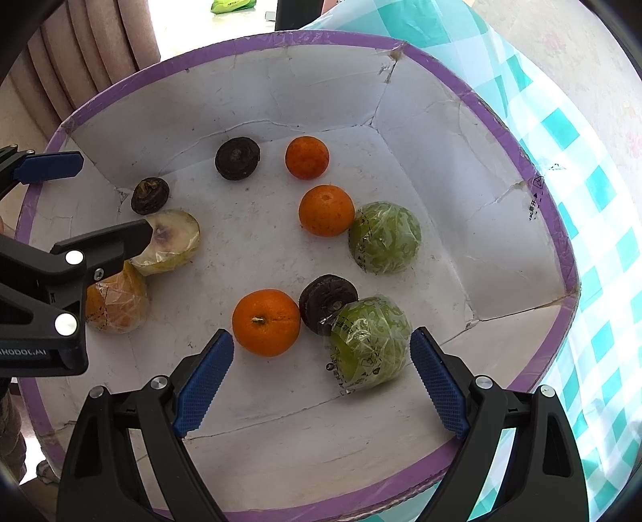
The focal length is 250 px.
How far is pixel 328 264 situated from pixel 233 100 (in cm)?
16.5

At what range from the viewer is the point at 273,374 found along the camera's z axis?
16.6 centimetres

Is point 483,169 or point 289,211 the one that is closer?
point 483,169

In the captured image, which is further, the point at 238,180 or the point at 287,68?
the point at 238,180

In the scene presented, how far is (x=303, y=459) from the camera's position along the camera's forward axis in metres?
0.093

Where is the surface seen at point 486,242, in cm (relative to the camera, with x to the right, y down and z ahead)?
(13.5, -2.0, 17.2)

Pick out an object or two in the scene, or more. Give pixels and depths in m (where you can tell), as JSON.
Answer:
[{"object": "teal checked cloth", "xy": [593, 192]}, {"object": "wrapped green fruit", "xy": [369, 341], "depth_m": 0.135}, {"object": "dark fruit", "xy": [327, 297], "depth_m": 0.162}]

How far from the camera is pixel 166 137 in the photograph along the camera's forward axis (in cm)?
16.6

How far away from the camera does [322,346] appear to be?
177 mm

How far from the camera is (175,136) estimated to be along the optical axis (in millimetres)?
171

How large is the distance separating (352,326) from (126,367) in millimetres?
187

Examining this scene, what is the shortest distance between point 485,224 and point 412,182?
8.9cm

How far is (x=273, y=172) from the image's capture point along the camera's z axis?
0.710ft

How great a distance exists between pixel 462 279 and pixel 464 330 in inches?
1.86

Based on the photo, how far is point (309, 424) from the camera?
0.445ft

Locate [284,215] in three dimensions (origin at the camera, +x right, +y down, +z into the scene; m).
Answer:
(-0.032, -0.043, 0.205)

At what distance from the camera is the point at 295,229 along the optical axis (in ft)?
0.664

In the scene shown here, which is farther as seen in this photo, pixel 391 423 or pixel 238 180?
pixel 238 180
